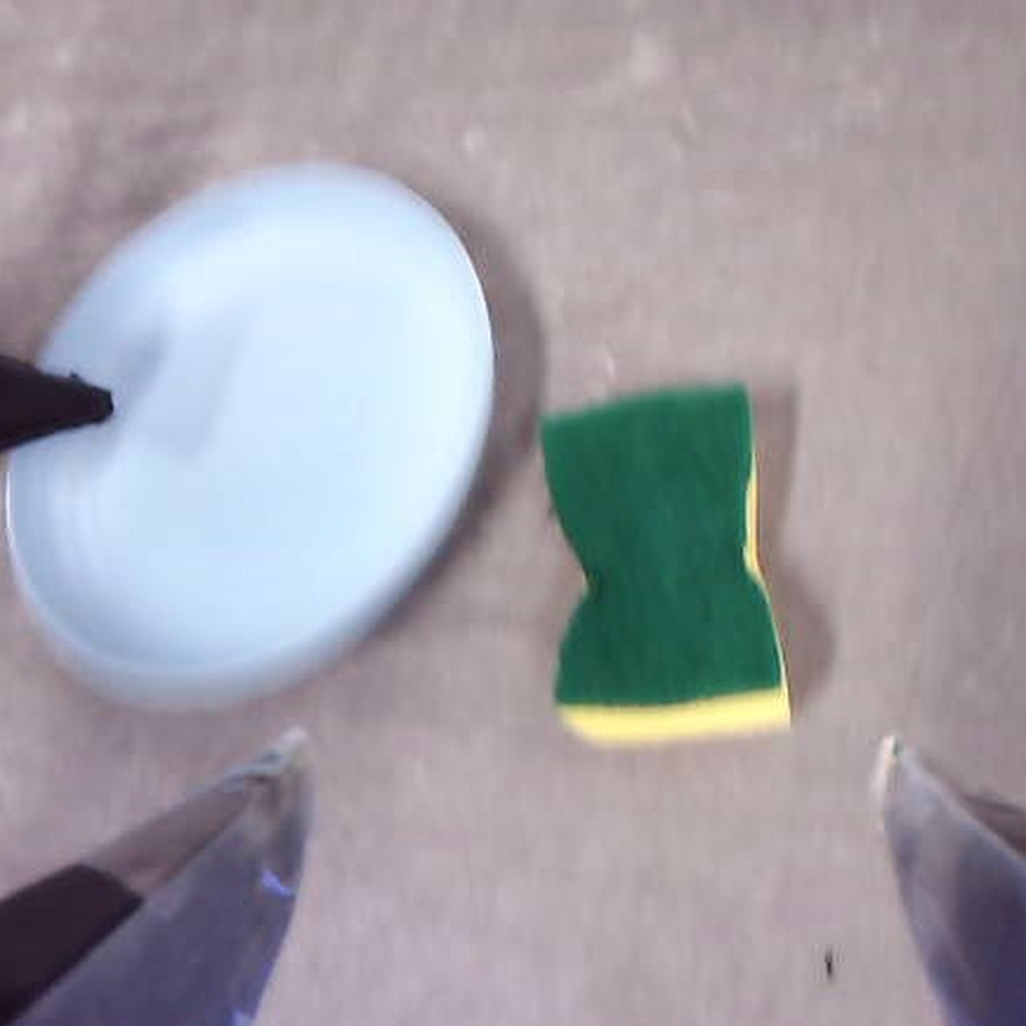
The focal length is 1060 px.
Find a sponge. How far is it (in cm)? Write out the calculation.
Location: (668, 649)
Edge pixels: (632, 397), (677, 736)
Apparent size = sqrt((677 - 632)^2 + (736 - 397)^2) = 342 px
Actual size ≈ 10.4 cm
Distance = focal length * actual size / apparent size = 1060 * 10.4 / 342 = 32.2 cm
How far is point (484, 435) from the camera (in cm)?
38.3
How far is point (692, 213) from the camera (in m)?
0.389
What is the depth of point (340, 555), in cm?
37.8
